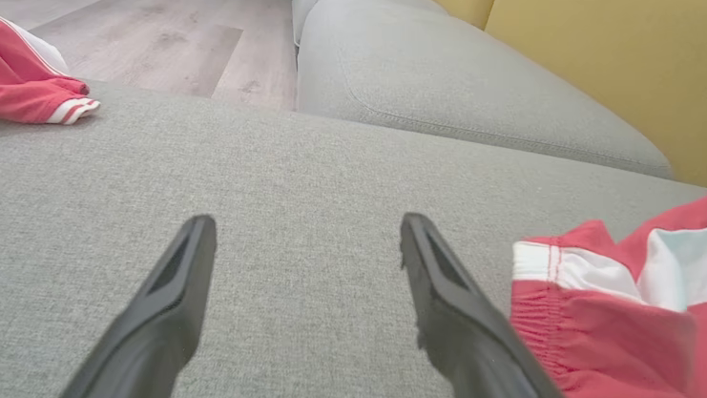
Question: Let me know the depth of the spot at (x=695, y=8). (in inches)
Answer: Approx. 33.1 inches.

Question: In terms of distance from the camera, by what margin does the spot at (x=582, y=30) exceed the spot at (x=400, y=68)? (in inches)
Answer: Approx. 14.0 inches.

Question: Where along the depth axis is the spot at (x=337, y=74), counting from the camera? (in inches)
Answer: Approx. 31.0 inches.

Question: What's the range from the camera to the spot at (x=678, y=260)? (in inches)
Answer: Approx. 8.7 inches.

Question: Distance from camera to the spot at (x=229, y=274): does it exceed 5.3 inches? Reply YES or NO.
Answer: YES.

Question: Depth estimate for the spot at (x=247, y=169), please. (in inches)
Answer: Approx. 12.5 inches.

